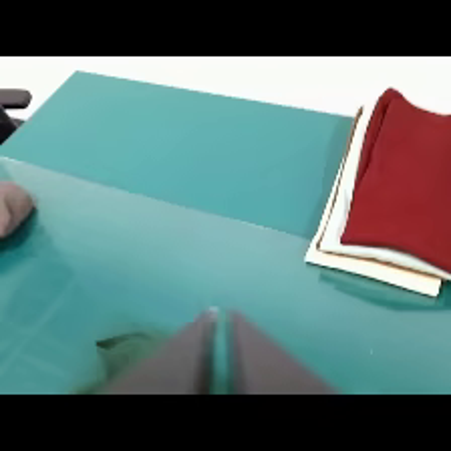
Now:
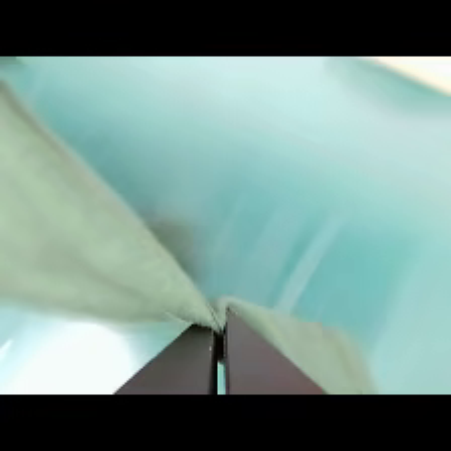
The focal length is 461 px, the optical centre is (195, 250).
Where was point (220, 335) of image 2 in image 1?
on the gripper
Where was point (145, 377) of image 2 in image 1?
on the gripper
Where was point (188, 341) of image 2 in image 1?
on the gripper
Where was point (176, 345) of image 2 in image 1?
on the gripper
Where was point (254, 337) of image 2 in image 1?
on the gripper
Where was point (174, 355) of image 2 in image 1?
on the gripper
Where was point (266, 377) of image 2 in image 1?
on the gripper
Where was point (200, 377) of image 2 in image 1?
on the gripper
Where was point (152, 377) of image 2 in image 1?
on the gripper
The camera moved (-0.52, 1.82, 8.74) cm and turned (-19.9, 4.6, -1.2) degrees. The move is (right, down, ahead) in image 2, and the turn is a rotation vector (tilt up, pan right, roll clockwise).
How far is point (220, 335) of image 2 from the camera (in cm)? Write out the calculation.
Same point in image 1: it moves with the camera, so can't triangulate
Depth ≈ 14.3 cm
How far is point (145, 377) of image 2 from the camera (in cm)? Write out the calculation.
Same point in image 1: it moves with the camera, so can't triangulate
Depth ≈ 11.1 cm
